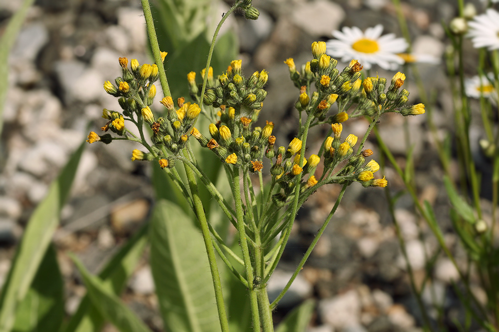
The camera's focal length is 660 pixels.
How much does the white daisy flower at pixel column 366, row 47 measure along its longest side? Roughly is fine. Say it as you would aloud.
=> five centimetres
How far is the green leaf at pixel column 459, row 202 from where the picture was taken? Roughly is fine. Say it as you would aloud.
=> thirty-four centimetres
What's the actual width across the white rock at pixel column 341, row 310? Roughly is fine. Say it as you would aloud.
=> three centimetres
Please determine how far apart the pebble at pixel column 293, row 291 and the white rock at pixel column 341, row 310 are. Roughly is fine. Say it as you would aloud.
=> four centimetres
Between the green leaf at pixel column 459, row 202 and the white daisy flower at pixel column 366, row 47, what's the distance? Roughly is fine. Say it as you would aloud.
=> ten centimetres
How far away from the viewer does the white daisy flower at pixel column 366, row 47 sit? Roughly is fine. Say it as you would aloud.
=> thirty-eight centimetres
